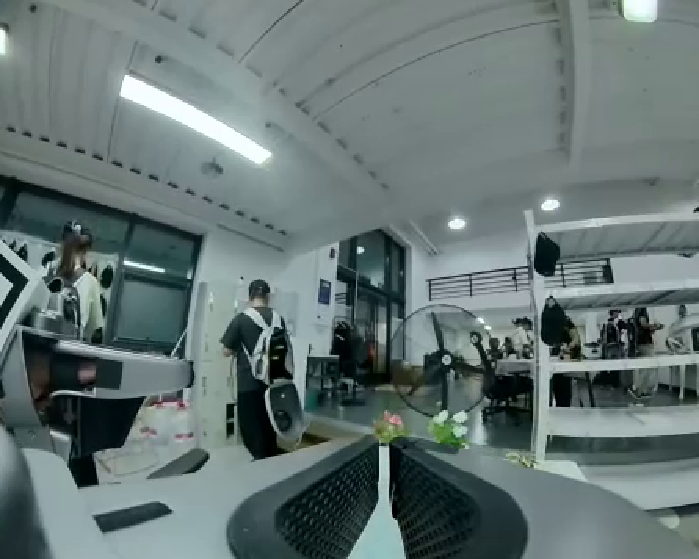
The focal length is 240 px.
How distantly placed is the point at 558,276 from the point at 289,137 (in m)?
7.24

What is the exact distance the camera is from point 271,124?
6.215 feet

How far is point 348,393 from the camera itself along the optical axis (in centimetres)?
409.9

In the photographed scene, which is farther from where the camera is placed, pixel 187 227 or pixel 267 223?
pixel 267 223

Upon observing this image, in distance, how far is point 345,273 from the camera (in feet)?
17.48

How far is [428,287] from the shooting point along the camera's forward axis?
7924 mm

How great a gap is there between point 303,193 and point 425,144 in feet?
4.87

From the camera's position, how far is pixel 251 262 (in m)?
3.38

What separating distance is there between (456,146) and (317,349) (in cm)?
350.4

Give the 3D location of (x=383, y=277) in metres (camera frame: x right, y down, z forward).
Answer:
(0.938, -0.054, 6.639)

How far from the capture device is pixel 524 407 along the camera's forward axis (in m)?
2.19

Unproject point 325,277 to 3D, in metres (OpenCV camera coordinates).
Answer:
(-0.452, -0.032, 4.446)

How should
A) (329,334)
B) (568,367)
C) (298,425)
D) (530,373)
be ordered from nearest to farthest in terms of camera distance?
1. (568,367)
2. (298,425)
3. (530,373)
4. (329,334)

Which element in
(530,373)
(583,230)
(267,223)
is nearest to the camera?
(583,230)

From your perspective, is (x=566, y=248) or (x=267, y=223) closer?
(x=566, y=248)

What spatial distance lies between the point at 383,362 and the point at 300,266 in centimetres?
340.3

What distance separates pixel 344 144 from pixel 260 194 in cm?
127.2

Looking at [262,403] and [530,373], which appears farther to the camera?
[530,373]

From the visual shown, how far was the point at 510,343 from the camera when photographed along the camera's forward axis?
3.27 meters

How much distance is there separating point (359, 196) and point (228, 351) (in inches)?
84.62

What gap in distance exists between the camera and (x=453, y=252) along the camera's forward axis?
24.832 ft

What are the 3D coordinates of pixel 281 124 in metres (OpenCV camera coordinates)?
(-0.536, -1.186, 1.706)

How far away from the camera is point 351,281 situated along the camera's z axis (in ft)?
18.13
